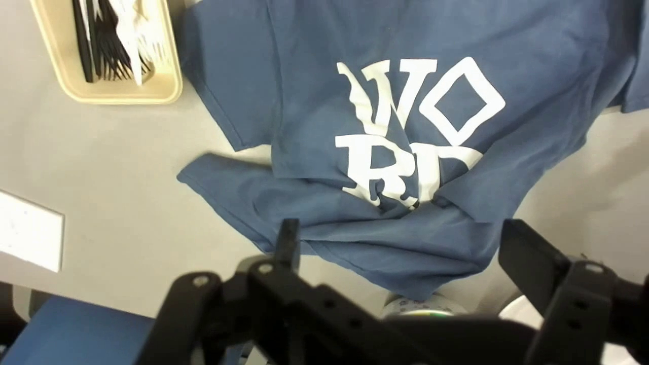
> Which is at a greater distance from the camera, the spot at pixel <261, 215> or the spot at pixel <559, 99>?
The spot at pixel <261, 215>.
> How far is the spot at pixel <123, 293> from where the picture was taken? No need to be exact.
26 in.
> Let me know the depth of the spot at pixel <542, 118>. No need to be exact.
16 in.
